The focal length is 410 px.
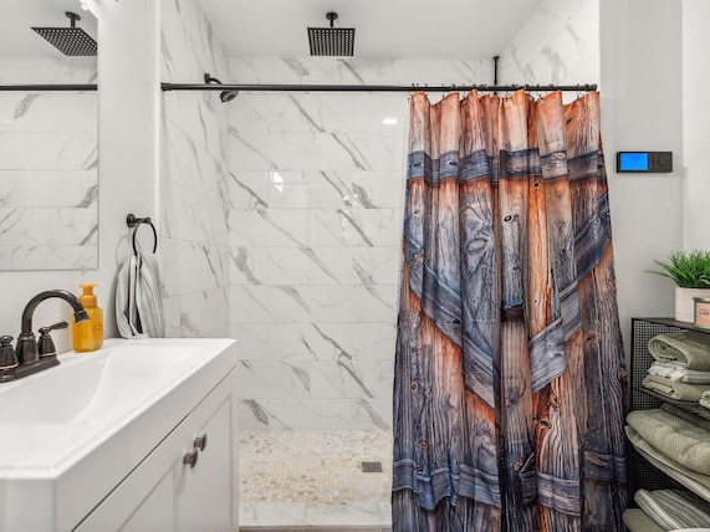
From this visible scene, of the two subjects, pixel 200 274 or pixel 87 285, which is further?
pixel 200 274

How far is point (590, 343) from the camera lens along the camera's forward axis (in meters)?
1.83

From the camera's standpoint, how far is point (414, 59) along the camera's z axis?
307 cm

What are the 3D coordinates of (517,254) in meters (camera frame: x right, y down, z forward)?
(0.67, -0.05, 1.72)

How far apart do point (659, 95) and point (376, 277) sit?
1860 millimetres

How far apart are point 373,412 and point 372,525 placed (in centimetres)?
108

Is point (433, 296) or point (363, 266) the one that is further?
point (363, 266)

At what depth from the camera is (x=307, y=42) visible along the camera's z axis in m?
2.82

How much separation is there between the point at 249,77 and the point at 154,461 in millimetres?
2875

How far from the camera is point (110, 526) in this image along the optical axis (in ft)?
2.09

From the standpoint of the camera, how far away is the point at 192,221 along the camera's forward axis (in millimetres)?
2272

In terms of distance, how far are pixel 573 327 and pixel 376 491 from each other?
4.33 feet

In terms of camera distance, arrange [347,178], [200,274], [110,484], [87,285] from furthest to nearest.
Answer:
1. [347,178]
2. [200,274]
3. [87,285]
4. [110,484]

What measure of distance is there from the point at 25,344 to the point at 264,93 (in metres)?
2.44

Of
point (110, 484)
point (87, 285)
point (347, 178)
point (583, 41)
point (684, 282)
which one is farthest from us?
point (347, 178)

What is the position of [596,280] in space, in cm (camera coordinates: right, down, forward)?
(105, 6, 182)

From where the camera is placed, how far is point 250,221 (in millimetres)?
2978

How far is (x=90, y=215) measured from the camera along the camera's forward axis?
1332mm

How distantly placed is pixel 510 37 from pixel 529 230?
178 centimetres

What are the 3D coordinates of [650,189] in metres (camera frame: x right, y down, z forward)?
(1.34, -0.35, 1.91)

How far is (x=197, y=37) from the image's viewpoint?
92.9 inches

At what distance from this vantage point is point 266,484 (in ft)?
7.35

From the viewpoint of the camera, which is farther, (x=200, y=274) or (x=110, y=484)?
(x=200, y=274)
